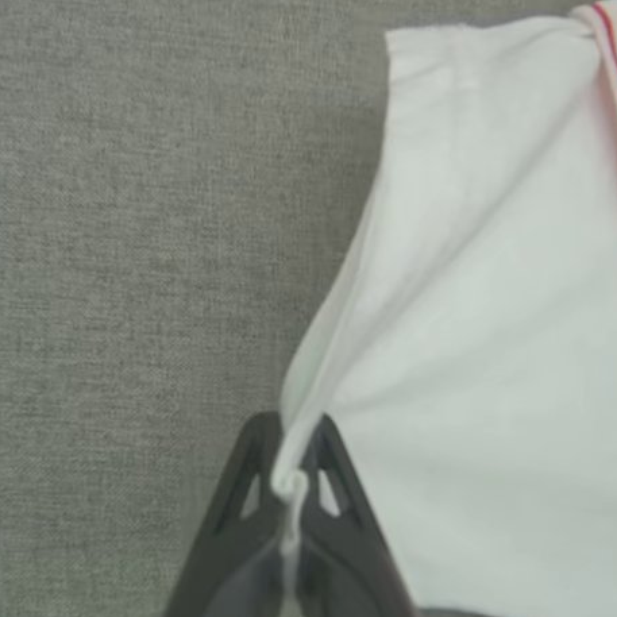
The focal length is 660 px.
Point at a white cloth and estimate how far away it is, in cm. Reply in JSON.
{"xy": [486, 357], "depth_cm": 15.1}
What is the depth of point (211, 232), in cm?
16.6
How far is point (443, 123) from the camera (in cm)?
14.5
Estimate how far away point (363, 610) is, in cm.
7.2
